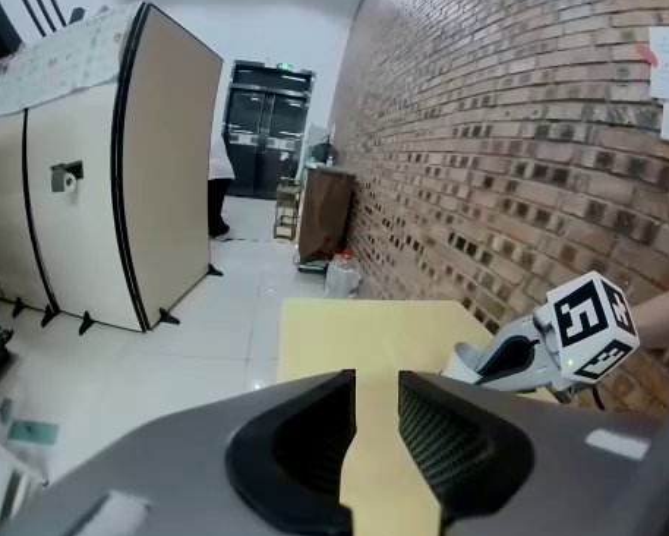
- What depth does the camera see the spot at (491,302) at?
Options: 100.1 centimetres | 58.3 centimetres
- 58.3 centimetres
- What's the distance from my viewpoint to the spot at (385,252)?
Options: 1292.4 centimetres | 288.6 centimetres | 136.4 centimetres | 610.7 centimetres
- 136.4 centimetres
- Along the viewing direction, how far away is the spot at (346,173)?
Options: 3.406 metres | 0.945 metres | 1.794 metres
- 1.794 metres
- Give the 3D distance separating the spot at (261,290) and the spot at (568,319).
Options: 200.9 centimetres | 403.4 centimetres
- 200.9 centimetres
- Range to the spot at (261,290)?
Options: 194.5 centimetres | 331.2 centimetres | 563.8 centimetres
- 194.5 centimetres
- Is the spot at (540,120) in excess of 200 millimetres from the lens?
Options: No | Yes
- Yes
